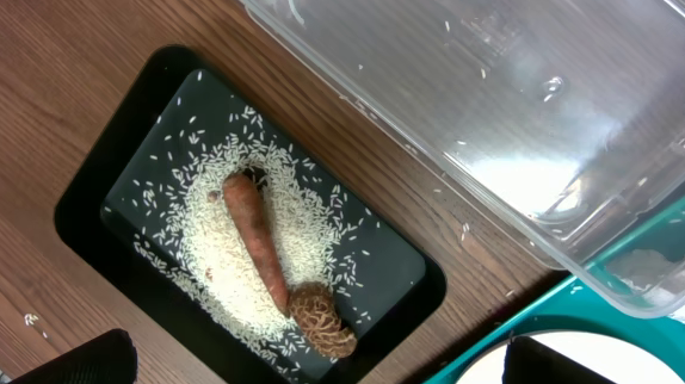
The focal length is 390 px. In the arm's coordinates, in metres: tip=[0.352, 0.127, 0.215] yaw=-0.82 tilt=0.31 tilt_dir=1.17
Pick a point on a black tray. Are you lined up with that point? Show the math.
Black tray: at (100, 223)
Going straight down, the gripper lands at: (356, 211)
Error right in the image: about -0.228 m
Error up in the image: about -0.019 m
Image right, in the arm's axes = (cos(yaw), sin(yaw)) = (cos(-0.82), sin(-0.82)) = (0.682, -0.731)
Image up, in the arm's axes = (-sin(yaw), cos(yaw)) = (0.731, 0.682)
Move = error right * image right + error up * image up = -0.228 * (0.682, -0.731) + (-0.019) * (0.731, 0.682) = (-0.169, 0.154) m
Target = tip + move = (0.352, 0.127) + (-0.169, 0.154) = (0.183, 0.281) m
Distance to move = sqrt((-0.169)^2 + 0.154^2) = 0.229 m
Lined up (within 0.02 m)? 0.229 >= 0.02, so no
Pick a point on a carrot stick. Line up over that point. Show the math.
Carrot stick: at (239, 189)
Going straight down, the gripper lands at: (356, 211)
Error right in the image: about -0.088 m
Error up in the image: about 0.018 m
Image right, in the arm's axes = (cos(yaw), sin(yaw)) = (cos(-0.82), sin(-0.82)) = (0.682, -0.731)
Image up, in the arm's axes = (-sin(yaw), cos(yaw)) = (0.731, 0.682)
Move = error right * image right + error up * image up = -0.088 * (0.682, -0.731) + 0.018 * (0.731, 0.682) = (-0.047, 0.077) m
Target = tip + move = (0.352, 0.127) + (-0.047, 0.077) = (0.305, 0.204) m
Distance to move = sqrt((-0.047)^2 + 0.077^2) = 0.090 m
Lined up to begin with (within 0.02 m)? 0.090 >= 0.02, so no
